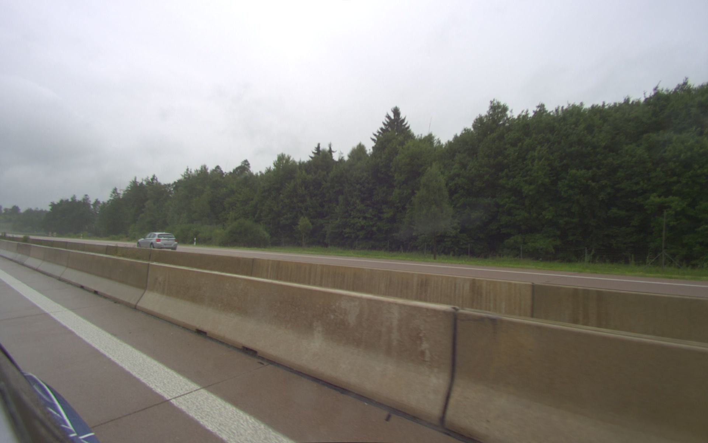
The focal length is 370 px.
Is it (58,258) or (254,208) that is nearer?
(58,258)

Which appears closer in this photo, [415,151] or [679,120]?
[679,120]

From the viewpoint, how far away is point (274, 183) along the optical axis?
232 ft

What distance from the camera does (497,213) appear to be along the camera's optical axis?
44.4m

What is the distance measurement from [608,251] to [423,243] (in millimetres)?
19098

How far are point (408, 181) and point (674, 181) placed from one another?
29.0 metres

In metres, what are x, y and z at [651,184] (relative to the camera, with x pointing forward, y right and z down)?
(32.10, 26.42, -3.07)

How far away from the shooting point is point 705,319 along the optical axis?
11.5ft

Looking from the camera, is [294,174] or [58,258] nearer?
[58,258]

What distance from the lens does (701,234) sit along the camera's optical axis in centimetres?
2975

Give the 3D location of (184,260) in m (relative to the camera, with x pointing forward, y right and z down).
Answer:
(10.61, -4.74, 1.12)

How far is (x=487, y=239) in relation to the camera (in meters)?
42.2

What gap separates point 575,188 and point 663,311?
1477 inches

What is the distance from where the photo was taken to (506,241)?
41481mm

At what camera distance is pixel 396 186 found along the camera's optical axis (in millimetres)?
51619

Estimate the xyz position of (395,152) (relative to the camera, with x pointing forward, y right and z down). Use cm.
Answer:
(5473, 691, -975)

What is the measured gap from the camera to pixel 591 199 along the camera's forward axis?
1383 inches

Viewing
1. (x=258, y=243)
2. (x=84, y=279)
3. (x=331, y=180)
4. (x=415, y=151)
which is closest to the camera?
(x=84, y=279)

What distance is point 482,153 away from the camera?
4363 cm

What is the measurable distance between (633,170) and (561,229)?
26.1 feet

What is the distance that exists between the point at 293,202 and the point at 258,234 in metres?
14.8

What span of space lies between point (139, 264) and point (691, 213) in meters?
39.4

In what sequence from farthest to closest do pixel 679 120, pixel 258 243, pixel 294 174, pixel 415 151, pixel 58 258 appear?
1. pixel 294 174
2. pixel 258 243
3. pixel 415 151
4. pixel 679 120
5. pixel 58 258
